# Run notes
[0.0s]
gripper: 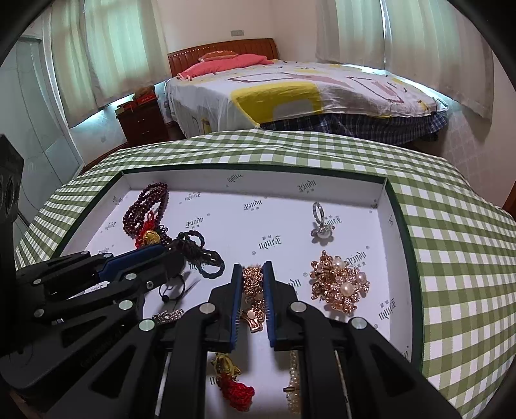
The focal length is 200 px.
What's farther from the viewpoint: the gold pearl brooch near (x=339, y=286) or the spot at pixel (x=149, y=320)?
the gold pearl brooch near (x=339, y=286)
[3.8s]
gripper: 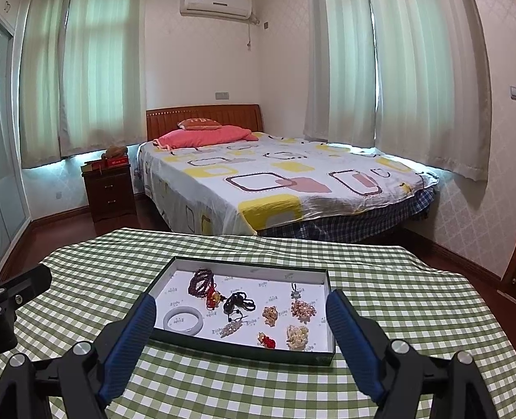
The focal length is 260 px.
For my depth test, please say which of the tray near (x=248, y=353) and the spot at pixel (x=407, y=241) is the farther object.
the spot at pixel (x=407, y=241)
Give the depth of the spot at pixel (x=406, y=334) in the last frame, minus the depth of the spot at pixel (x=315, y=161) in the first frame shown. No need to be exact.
0.13 m
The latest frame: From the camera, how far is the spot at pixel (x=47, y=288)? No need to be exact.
0.12 m
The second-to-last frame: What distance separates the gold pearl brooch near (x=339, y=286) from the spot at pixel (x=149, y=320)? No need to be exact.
0.11 m
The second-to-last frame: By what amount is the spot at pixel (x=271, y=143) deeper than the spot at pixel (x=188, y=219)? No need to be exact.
0.13 m
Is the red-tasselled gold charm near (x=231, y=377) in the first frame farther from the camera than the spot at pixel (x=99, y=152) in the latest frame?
no
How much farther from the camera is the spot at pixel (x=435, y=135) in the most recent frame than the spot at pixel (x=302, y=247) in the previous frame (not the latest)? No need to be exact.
1.14 m
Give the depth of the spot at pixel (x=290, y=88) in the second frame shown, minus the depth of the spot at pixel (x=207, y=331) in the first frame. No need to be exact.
2.44 m
